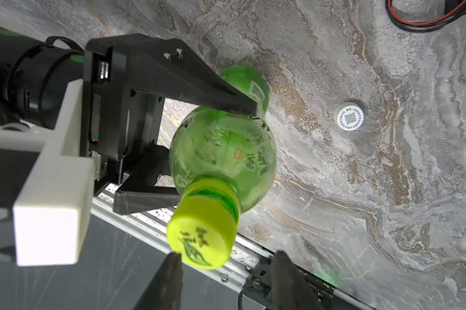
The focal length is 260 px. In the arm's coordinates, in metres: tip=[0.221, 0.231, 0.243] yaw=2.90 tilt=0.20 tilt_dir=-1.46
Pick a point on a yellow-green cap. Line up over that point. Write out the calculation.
Yellow-green cap: at (200, 234)
Spot straight below the gripper: (231, 246)
Error right in the image ~ -0.012 m
Error up in the image ~ 0.004 m
Image right, in the arm's axes = (cos(yaw), sin(yaw)) = (cos(2.90), sin(2.90)) = (-0.971, 0.239)
Image up, in the arm's axes = (-sin(yaw), cos(yaw)) = (-0.239, -0.971)
Move = error right * image right + error up * image up = -0.012 * (-0.971, 0.239) + 0.004 * (-0.239, -0.971) = (0.011, -0.007) m
Goal = tip + move = (0.221, 0.231) + (0.011, -0.007) = (0.232, 0.224) m
Length of the move = sqrt(0.011**2 + (-0.007)**2) = 0.013 m
Already lined up (within 0.02 m)? 0.013 < 0.02, so yes
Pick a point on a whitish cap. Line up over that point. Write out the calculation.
Whitish cap: at (349, 116)
Spot straight below the gripper: (231, 246)
Error right in the image ~ 0.125 m
Error up in the image ~ -0.002 m
Image right, in the arm's axes = (cos(yaw), sin(yaw)) = (cos(2.90), sin(2.90)) = (-0.971, 0.239)
Image up, in the arm's axes = (-sin(yaw), cos(yaw)) = (-0.239, -0.971)
Move = error right * image right + error up * image up = 0.125 * (-0.971, 0.239) + (-0.002) * (-0.239, -0.971) = (-0.121, 0.032) m
Goal = tip + move = (0.221, 0.231) + (-0.121, 0.032) = (0.100, 0.263) m
Length of the move = sqrt((-0.121)**2 + 0.032**2) = 0.125 m
Already lined up (within 0.02 m)? 0.125 >= 0.02, so no
